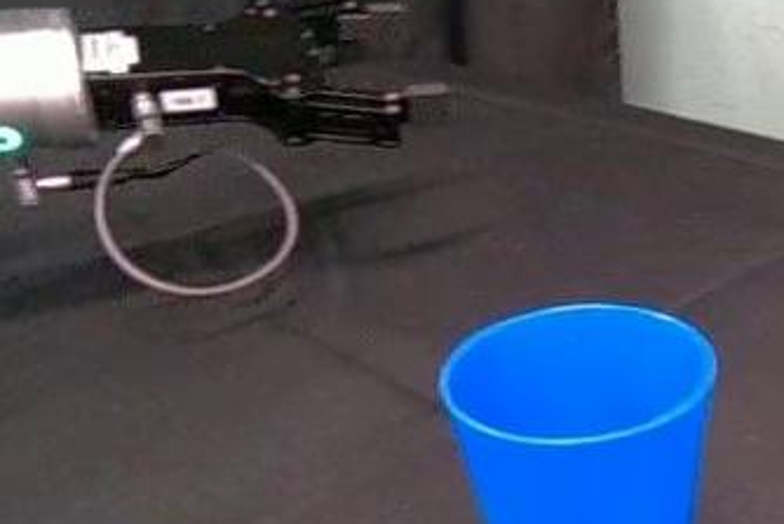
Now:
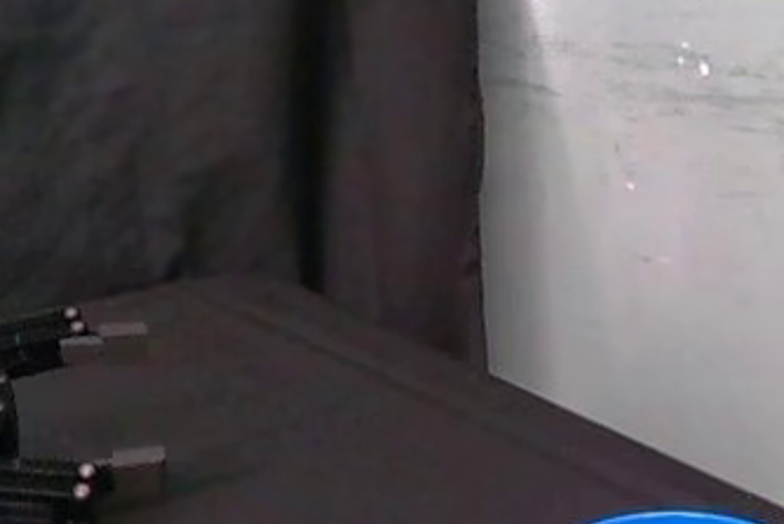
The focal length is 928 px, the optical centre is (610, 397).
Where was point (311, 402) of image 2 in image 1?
[498, 135]
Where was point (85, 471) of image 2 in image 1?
[391, 97]
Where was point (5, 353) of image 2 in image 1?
[304, 20]
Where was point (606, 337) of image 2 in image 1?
[733, 114]
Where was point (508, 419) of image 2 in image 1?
[679, 137]
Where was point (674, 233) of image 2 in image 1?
out of view
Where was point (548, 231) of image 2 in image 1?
[674, 15]
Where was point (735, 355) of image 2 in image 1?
out of view
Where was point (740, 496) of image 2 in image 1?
out of view
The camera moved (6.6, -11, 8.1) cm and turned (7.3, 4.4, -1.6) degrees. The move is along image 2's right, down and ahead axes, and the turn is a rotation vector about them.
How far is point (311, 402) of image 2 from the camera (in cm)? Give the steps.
In image 1: (498, 135)
Lens distortion: small
Corrected for the turn = (498, 135) rotated by (-7.3, -4.4, 1.6) degrees = (435, 253)
Shift in y = 253 − 402 = -149 px
Pixels from centre = 253 − 397 = -144 px
Depth = (focal length × move down − pixels from centre × move ahead) / shift = (928 × (-11) − (-144) × 8.1) / (-149) = (-10208 − (-1166.4)) / (-149) = -9041.6 / (-149) = 60.7 cm
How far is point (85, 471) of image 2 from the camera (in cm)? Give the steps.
In image 1: (391, 97)
Lens distortion: small
Corrected for the turn = (391, 97) rotated by (-7.3, -4.4, 1.6) degrees = (330, 212)
Shift in y = 212 − 471 = -259 px
Pixels from centre = 212 − 397 = -185 px
Depth = (focal length × move down − pixels from centre × move ahead) / shift = (928 × (-11) − (-185) × 8.1) / (-259) = (-10208 − (-1498.5)) / (-259) = -8709.5 / (-259) = 33.6 cm
